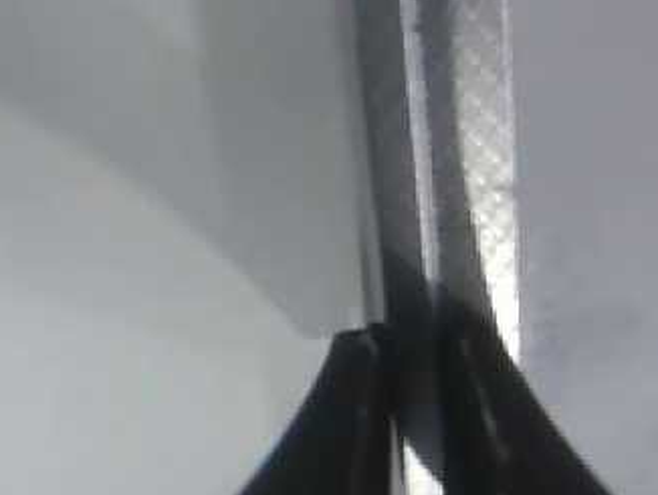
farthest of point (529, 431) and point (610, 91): point (610, 91)
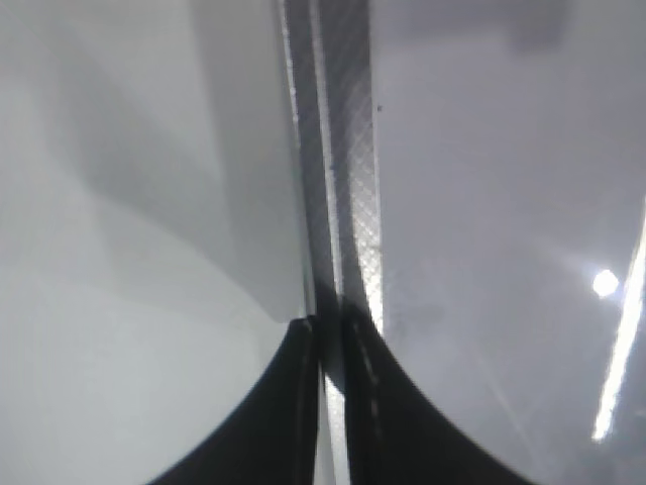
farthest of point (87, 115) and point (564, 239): point (564, 239)
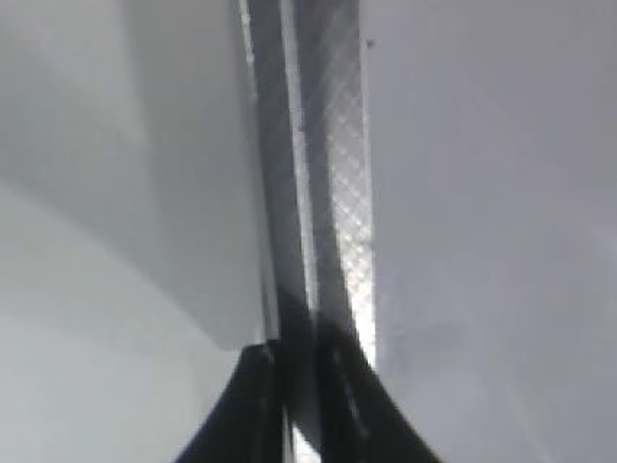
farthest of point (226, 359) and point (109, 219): point (226, 359)
